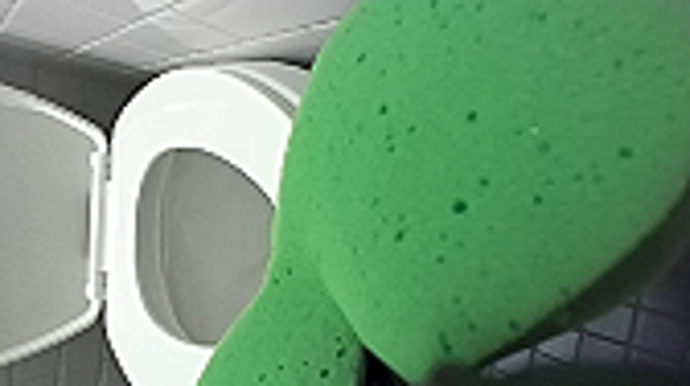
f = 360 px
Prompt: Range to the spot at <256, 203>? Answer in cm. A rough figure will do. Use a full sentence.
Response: The spot at <256, 203> has a depth from the camera of 59 cm.

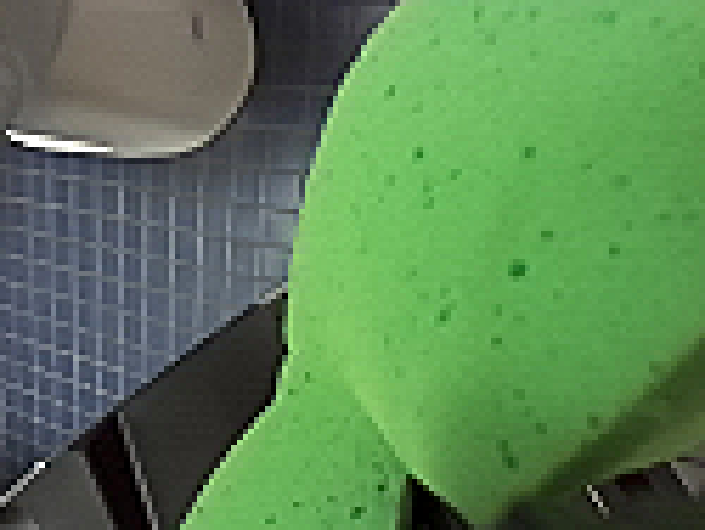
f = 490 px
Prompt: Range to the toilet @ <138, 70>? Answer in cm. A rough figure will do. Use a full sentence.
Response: The toilet @ <138, 70> has a depth from the camera of 51 cm.

